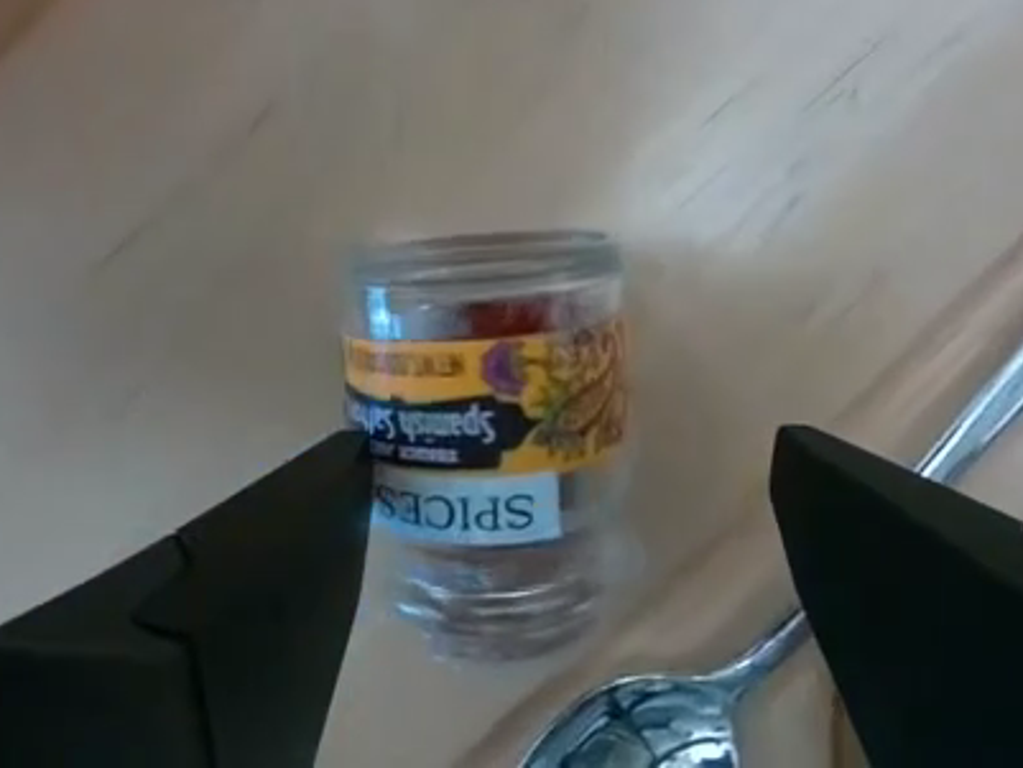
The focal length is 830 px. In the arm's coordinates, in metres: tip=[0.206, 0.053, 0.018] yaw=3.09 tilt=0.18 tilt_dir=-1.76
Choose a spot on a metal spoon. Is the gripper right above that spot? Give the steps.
Metal spoon: at (952, 463)
Spot straight below the gripper: (576, 460)
Offset right in the picture ~ 0.072 m
Offset up in the picture ~ -0.013 m
Picture right, in the arm's axes = (cos(yaw), sin(yaw)) = (cos(3.09), sin(3.09)) = (-0.999, 0.052)
Picture up, in the arm's axes = (-sin(yaw), cos(yaw)) = (-0.052, -0.999)
Move = offset right * picture right + offset up * picture up = 0.072 * (-0.999, 0.052) + (-0.013) * (-0.052, -0.999) = (-0.071, 0.017) m
Goal = tip + move = (0.206, 0.053) + (-0.071, 0.017) = (0.135, 0.070) m
Distance to move = sqrt((-0.071)**2 + 0.017**2) = 0.073 m
Lined up (within 0.02 m)? 0.073 >= 0.02, so no
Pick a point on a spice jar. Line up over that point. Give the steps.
Spice jar: at (480, 442)
Spot straight below the gripper: (576, 460)
Offset right in the picture ~ -0.012 m
Offset up in the picture ~ 0.004 m
Picture right, in the arm's axes = (cos(yaw), sin(yaw)) = (cos(3.09), sin(3.09)) = (-0.999, 0.052)
Picture up, in the arm's axes = (-sin(yaw), cos(yaw)) = (-0.052, -0.999)
Move = offset right * picture right + offset up * picture up = -0.012 * (-0.999, 0.052) + 0.004 * (-0.052, -0.999) = (0.012, -0.005) m
Goal = tip + move = (0.206, 0.053) + (0.012, -0.005) = (0.218, 0.048) m
Distance to move = sqrt(0.012**2 + (-0.005)**2) = 0.013 m
Lined up before the move (within 0.02 m)? 0.013 < 0.02, so yes
